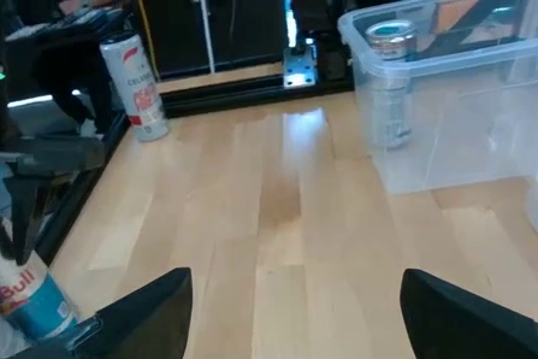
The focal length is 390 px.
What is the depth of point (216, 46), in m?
0.913
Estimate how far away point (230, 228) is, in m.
0.433
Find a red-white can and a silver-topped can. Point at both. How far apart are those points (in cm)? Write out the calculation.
Red-white can: pixel (124, 56), depth ≈ 54.5 cm
Silver-topped can: pixel (389, 35), depth ≈ 41.1 cm
Offset across the image ≈ 32.6 cm
Depth offset = 54.5 − 41.1 = 13.4 cm
Total distance = √(offset across the image² + depth offset²) = √(32.6² + 13.4²) = 35.2 cm
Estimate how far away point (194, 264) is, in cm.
40.1
